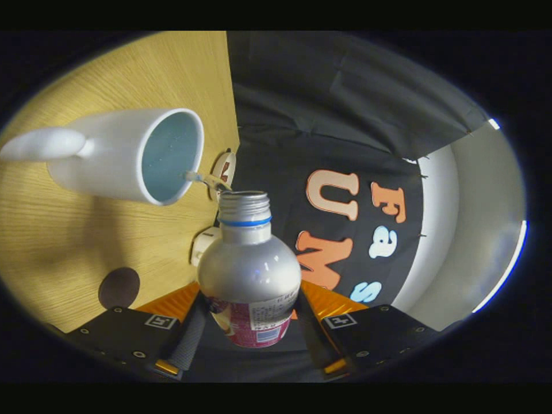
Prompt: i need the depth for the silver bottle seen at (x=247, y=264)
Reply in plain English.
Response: 9.5 centimetres, roughly.

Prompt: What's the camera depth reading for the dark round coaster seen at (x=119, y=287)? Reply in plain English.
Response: That's 17.1 centimetres.

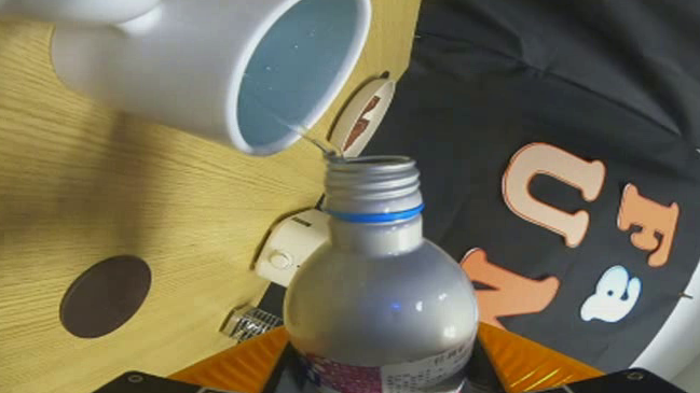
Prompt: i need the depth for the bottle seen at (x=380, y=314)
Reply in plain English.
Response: 9.5 centimetres, roughly.

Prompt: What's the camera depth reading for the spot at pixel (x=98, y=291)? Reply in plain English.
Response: That's 20.1 centimetres.

